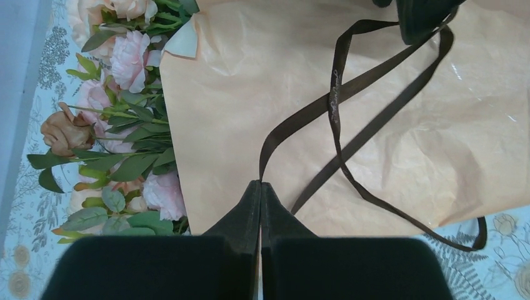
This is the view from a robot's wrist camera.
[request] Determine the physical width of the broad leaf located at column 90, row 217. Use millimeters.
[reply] 19
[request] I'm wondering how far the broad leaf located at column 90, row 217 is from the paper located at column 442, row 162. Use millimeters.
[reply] 311
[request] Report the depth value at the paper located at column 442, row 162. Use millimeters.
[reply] 200
